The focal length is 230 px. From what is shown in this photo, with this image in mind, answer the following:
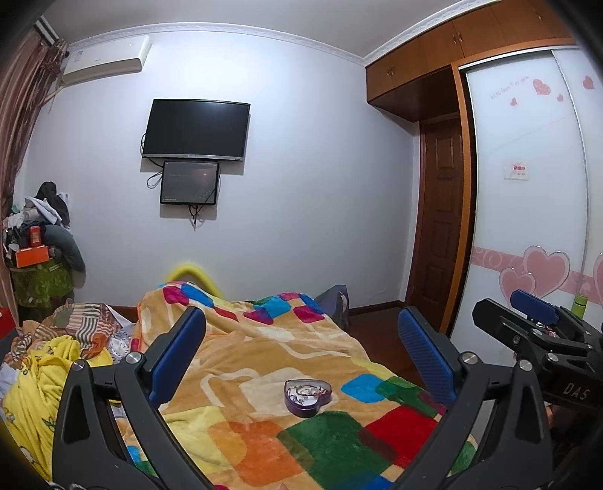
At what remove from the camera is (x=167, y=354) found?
8.0cm

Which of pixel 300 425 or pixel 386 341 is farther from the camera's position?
pixel 386 341

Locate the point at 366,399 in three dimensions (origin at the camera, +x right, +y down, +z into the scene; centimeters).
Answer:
(13.6, 33.3, 39.9)

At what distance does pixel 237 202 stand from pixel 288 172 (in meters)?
0.440

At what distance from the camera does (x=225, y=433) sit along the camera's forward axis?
25.8 cm

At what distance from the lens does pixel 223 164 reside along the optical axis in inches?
59.01

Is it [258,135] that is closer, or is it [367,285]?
[258,135]

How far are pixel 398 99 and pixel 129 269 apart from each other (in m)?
2.590

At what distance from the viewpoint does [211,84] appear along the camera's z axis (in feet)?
4.418

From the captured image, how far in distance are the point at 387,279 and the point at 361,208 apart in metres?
0.808

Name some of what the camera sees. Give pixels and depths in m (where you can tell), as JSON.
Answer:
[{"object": "colourful blanket", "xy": [263, 362], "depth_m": 0.512}, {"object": "wardrobe", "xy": [528, 188]}, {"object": "purple heart-shaped jewelry box", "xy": [307, 396], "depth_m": 0.394}]

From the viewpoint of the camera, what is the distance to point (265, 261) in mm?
1722

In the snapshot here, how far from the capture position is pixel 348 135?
1.823 meters

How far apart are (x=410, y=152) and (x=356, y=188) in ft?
2.818

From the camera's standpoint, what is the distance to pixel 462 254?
1.059 meters

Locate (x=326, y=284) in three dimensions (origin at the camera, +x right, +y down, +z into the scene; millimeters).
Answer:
(211, 357, 1961)

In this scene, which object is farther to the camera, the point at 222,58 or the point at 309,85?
the point at 309,85

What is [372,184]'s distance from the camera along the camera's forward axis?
1980mm
